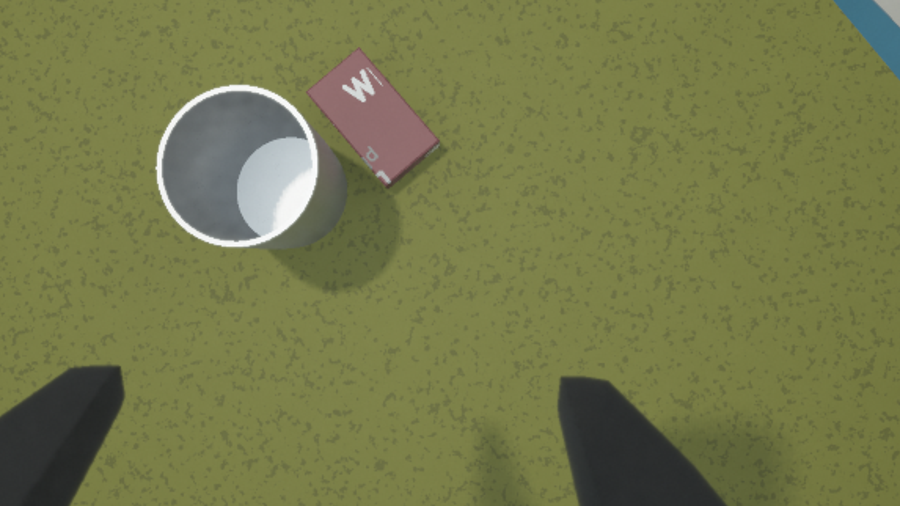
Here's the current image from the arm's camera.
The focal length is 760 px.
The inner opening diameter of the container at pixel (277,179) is 5.3 cm.
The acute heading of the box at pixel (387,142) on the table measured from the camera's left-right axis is 50 degrees.
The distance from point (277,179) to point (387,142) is 5.6 cm.
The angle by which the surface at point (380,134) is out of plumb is 90 degrees.
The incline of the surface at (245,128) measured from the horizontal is 89 degrees.
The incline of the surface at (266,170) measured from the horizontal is 0 degrees.
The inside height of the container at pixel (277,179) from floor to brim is 8.9 cm.
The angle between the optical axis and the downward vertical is 1 degree.
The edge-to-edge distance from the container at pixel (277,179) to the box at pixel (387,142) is 0.8 cm.
